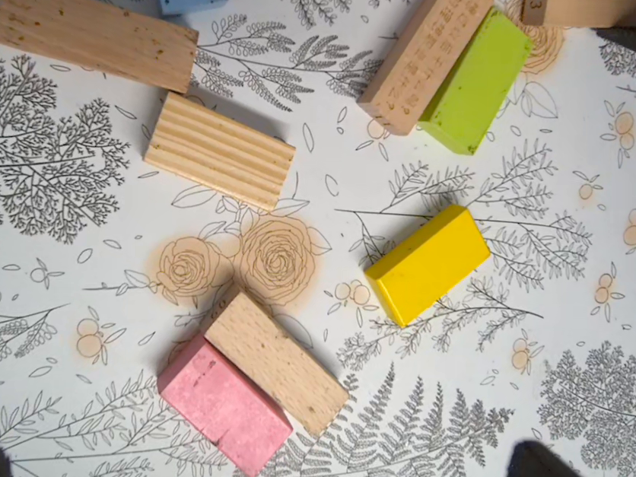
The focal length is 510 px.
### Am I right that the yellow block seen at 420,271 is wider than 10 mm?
Yes.

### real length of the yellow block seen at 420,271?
Approx. 58 mm.

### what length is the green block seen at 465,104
Approx. 63 mm.

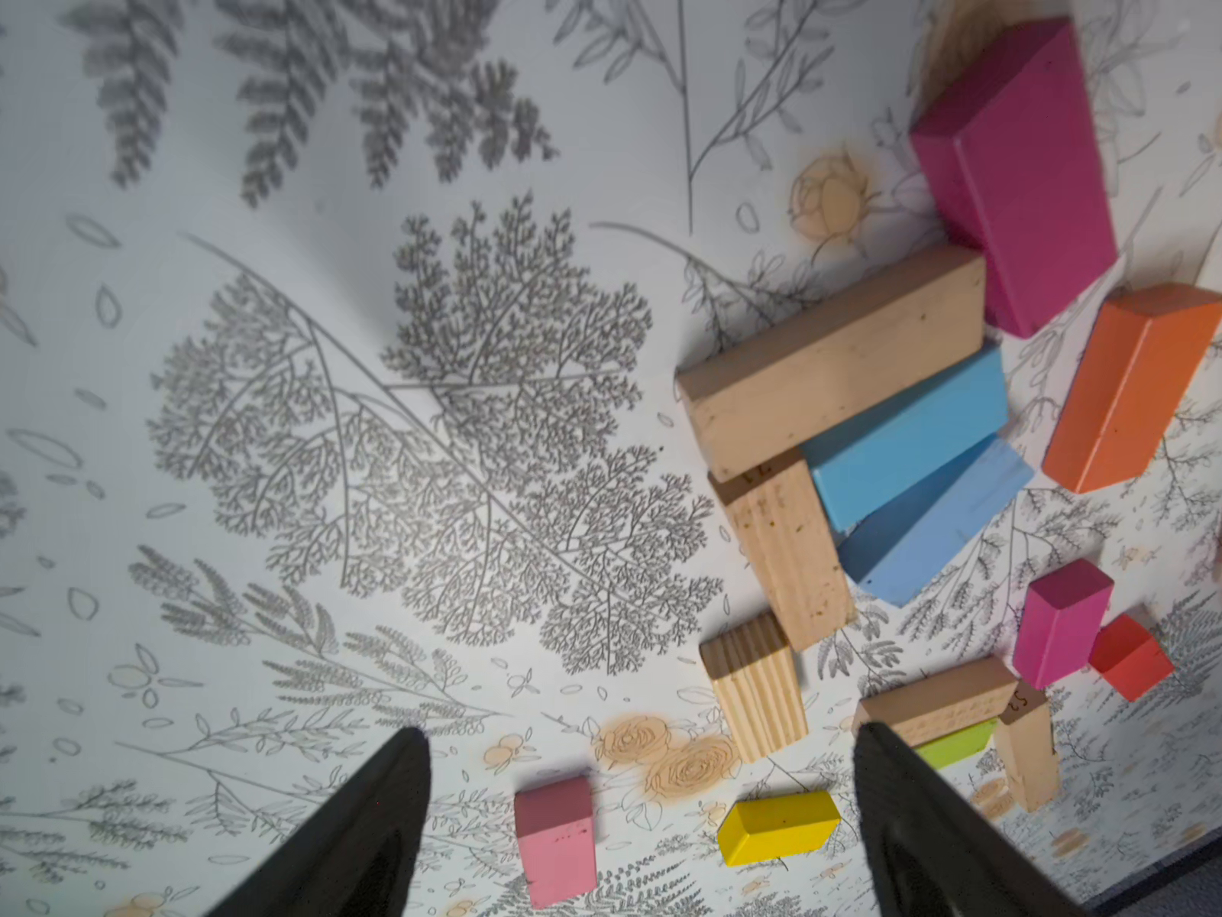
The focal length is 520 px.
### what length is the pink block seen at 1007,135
Approx. 62 mm.

